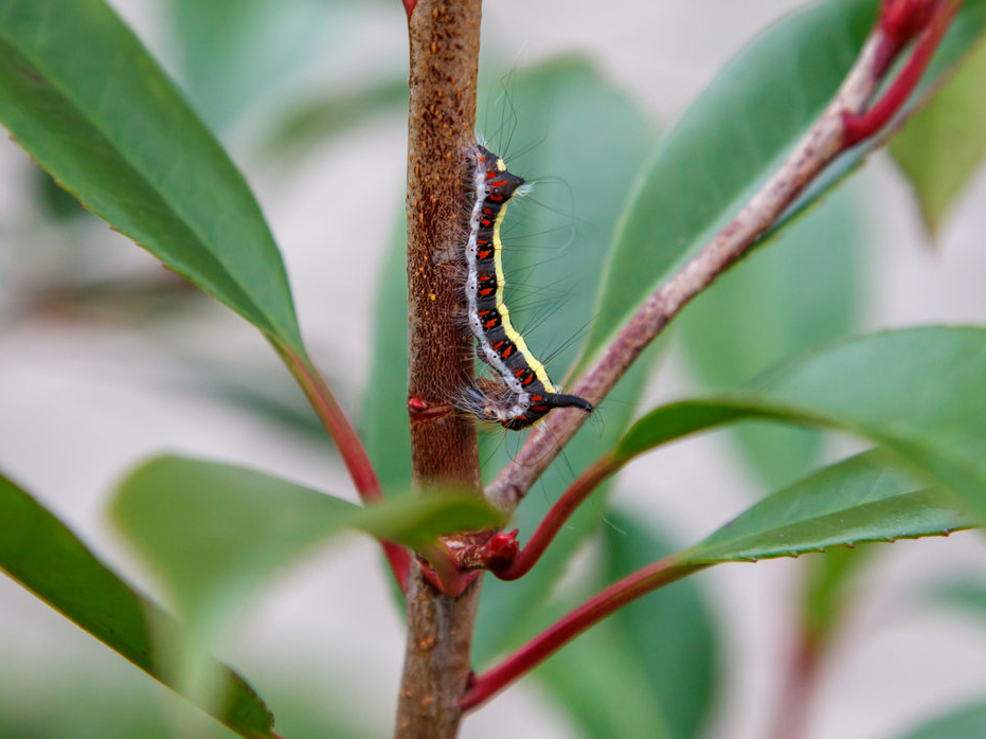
1. What's the z-distance of the red stem at (344, 446) from the camera? No need to be exact. Reply in plain English.
I'd say 166 mm.
2. depth of the tree branch at (697, 274)
No need to be exact. Reply in plain English.
Around 172 mm.
3. Pick the nearer of the narrow green leaf at (755, 139) and pixel (250, 526). Reply in plain English.
Pixel (250, 526), by the look of it.
